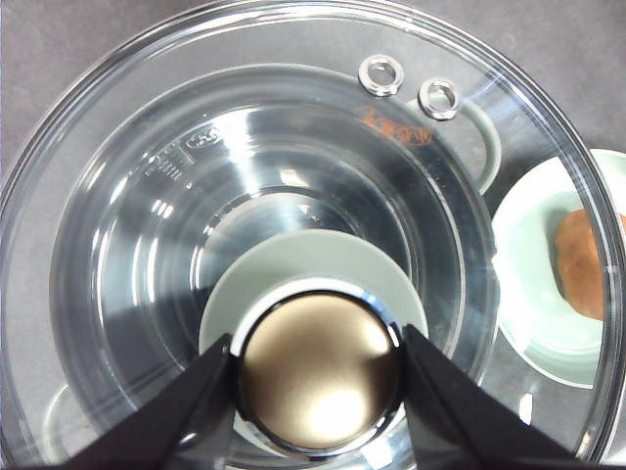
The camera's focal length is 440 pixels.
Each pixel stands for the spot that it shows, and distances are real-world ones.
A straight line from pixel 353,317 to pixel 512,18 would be 415 millimetres long.
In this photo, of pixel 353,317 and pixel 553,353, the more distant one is pixel 553,353.
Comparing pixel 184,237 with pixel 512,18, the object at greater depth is pixel 512,18.
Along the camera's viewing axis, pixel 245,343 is 92 millimetres out.
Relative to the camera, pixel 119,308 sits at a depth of 259 millimetres.
